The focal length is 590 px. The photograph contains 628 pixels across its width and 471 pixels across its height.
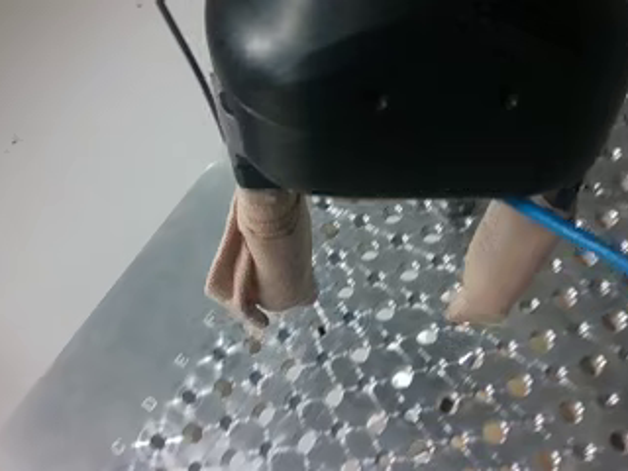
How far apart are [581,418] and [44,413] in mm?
214

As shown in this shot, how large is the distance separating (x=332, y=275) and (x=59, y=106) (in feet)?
3.800

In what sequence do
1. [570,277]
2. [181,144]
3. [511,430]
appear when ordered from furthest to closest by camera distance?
[181,144] → [570,277] → [511,430]

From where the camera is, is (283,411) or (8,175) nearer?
(283,411)

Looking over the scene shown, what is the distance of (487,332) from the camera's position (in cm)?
23.3

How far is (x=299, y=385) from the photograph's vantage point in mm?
239

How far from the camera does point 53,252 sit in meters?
1.107

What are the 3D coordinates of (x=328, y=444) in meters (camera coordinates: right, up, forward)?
(0.006, -0.080, 0.227)

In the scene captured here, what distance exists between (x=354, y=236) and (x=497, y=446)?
0.104m

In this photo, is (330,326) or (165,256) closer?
(330,326)

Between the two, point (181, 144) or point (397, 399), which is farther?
point (181, 144)

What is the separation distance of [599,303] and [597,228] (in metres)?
0.033

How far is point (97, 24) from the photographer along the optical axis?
1.341 m

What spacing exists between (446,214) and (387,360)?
0.069 meters

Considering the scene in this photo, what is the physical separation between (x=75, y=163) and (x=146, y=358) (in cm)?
102.2

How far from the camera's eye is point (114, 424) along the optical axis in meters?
0.246

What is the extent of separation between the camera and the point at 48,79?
1.294 m

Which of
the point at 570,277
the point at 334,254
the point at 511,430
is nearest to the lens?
the point at 511,430

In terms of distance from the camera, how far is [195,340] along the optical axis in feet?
0.840

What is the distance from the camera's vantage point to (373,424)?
22.7 cm

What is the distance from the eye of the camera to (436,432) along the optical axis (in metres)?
0.221

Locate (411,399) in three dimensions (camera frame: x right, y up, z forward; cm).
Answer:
(3.8, -6.4, 22.8)

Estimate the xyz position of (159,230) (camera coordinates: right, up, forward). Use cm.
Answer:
(-7.1, 0.2, 28.3)
